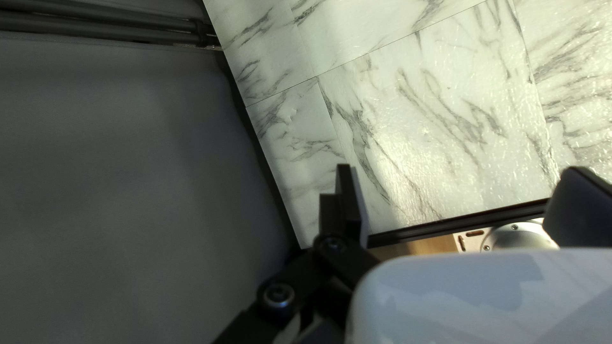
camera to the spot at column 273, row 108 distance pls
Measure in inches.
25.7 in.
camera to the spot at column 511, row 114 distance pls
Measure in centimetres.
51.5 cm.
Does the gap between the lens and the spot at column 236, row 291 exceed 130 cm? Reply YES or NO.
NO.
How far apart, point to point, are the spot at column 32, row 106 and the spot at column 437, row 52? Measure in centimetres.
53.4 cm.
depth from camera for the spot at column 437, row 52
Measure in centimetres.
52.8 cm.
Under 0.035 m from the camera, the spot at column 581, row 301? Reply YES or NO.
NO.
